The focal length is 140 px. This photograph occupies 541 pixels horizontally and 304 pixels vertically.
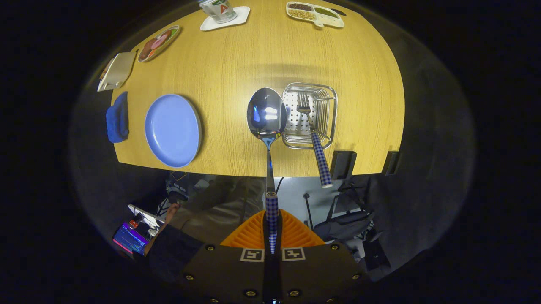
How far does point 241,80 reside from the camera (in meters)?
0.24

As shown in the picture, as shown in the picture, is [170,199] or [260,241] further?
[170,199]

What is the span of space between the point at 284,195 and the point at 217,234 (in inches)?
39.32

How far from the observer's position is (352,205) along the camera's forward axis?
1.07 meters

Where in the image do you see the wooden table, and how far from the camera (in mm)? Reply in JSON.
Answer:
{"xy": [253, 55], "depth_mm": 211}

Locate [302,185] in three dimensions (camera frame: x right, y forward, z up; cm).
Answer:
(24.9, 117.6, -28.7)

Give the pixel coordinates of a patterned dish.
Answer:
[158, 42]

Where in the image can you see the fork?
(312, 131)

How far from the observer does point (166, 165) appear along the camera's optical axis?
0.30 metres

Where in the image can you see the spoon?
[266,113]

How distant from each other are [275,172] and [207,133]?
0.623 ft

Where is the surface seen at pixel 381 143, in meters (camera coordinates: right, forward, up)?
(0.269, 0.269, 0.041)

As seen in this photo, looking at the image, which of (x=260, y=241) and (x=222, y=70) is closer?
(x=260, y=241)

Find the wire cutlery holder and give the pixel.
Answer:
(327,90)

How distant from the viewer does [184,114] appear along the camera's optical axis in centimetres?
26.8

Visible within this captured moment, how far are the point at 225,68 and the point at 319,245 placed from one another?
356mm

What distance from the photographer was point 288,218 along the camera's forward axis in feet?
0.39

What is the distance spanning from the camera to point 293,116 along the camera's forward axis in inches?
10.12

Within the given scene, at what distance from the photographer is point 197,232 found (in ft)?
0.86

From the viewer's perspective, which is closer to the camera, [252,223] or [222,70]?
[252,223]

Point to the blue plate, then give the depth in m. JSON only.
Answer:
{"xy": [172, 129], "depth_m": 0.286}

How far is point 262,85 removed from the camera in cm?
23.9

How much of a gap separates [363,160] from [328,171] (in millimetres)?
209
